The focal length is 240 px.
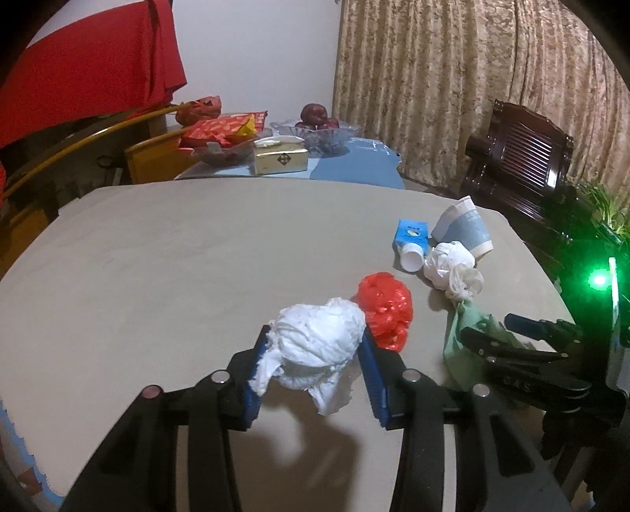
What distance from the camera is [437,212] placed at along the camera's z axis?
1.303ft

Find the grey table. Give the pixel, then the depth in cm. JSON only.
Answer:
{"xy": [158, 256], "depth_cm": 27.8}

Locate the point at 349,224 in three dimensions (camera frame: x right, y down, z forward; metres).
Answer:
(0.051, -0.064, 0.349)

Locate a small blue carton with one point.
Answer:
[410, 236]

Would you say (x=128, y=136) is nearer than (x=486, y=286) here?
No

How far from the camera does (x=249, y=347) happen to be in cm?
19.3

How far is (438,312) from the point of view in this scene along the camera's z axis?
8.82 inches

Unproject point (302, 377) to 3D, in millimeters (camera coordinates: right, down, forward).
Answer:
(-6, 49, 100)

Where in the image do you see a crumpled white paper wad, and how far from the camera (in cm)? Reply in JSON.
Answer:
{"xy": [323, 331], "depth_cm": 9.6}

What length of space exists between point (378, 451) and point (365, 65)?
257.6 centimetres

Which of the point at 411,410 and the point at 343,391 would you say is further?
the point at 343,391

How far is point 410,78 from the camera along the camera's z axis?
1.493m

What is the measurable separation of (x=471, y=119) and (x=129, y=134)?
2.298 m

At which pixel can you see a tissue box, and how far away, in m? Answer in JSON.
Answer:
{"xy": [280, 160], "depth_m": 0.483}

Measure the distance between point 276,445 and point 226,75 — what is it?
6.178 feet

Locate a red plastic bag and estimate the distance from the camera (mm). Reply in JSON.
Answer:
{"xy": [384, 311], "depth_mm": 180}

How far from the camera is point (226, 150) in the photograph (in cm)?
47.4

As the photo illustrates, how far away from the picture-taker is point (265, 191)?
1.406ft

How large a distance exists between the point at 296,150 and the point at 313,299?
384 millimetres

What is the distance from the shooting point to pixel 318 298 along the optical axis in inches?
9.39

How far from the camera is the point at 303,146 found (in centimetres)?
49.8

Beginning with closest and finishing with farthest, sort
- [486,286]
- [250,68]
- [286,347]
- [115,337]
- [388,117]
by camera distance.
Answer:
[286,347], [115,337], [486,286], [250,68], [388,117]
